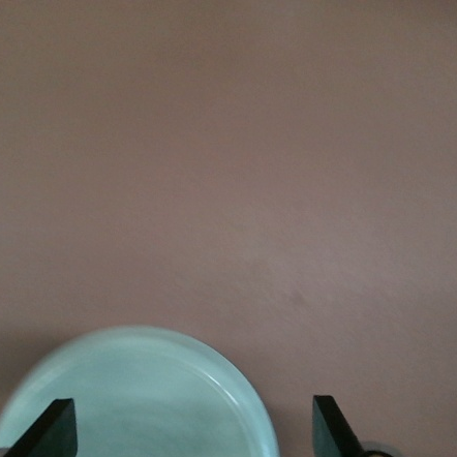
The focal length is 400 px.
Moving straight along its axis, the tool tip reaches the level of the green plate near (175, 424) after 83 mm.
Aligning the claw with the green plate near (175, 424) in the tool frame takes 19 mm to the left and 54 mm down.
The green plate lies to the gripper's left.
